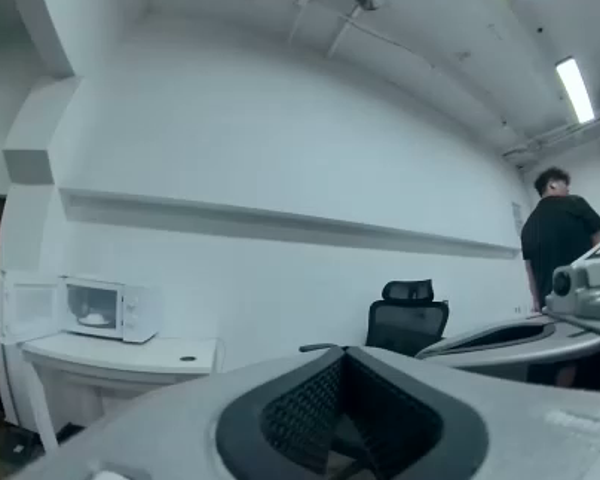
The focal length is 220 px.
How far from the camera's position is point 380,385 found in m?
0.074

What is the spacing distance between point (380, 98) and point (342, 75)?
46.8 centimetres

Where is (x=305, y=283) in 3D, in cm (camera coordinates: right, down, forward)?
(3.1, 29.5, 153.1)

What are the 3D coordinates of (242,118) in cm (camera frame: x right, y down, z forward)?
(-40.9, -81.3, 142.7)

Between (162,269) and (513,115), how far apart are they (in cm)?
433.0

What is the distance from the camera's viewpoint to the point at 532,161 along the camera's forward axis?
2.566 meters

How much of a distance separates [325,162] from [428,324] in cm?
130.3

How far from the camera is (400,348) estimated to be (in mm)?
1218

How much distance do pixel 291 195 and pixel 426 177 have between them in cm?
147.6

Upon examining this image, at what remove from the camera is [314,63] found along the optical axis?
5.721 feet

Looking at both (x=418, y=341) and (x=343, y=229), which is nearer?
(x=418, y=341)

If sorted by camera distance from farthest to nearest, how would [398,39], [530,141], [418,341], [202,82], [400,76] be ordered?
[530,141] > [400,76] > [398,39] > [202,82] > [418,341]

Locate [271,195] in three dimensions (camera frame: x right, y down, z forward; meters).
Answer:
(-0.184, -0.276, 1.403)

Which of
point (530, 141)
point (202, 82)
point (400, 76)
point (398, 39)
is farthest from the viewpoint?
point (530, 141)

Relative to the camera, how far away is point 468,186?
7.483ft

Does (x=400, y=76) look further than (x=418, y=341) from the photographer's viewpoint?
Yes

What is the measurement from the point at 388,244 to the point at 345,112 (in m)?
1.222

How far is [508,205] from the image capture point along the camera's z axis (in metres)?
2.733

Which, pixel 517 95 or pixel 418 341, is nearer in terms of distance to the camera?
pixel 418 341

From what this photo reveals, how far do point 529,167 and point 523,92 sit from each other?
1.890 meters

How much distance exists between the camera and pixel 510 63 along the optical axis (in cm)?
139.2

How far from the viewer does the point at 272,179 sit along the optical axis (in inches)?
56.12

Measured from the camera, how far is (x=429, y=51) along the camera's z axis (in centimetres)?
164.8
